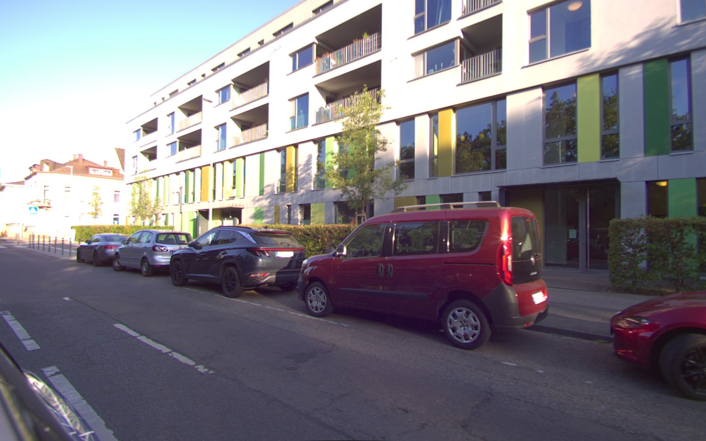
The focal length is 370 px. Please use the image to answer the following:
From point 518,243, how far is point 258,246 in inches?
216

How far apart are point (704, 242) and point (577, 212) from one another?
38675 mm

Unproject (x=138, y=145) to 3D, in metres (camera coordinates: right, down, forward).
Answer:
(-23.31, -7.96, 40.90)

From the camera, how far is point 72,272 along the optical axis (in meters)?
11.9

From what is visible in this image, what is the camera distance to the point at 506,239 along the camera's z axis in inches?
176

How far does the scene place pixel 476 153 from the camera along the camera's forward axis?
123ft

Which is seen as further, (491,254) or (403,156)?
(403,156)

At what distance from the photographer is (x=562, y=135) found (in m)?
13.3

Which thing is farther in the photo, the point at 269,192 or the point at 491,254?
the point at 269,192

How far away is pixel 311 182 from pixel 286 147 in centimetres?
331

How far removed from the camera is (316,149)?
22317 mm

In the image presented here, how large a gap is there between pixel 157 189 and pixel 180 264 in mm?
31326

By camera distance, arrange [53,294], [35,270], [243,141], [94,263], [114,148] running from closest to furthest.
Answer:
[53,294] → [35,270] → [94,263] → [243,141] → [114,148]

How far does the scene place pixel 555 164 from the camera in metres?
13.3

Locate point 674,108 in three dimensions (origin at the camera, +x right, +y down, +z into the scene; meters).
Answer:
(10.18, -3.36, 11.41)

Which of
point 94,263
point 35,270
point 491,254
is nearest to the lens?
point 491,254

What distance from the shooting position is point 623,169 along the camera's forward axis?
470 inches

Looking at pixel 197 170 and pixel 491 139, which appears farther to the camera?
pixel 197 170

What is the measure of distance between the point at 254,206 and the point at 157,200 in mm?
17193

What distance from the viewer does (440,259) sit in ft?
16.3

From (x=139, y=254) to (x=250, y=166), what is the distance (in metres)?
14.6

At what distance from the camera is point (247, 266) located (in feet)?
26.4

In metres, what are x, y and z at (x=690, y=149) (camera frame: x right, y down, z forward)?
(10.18, -2.00, 10.89)
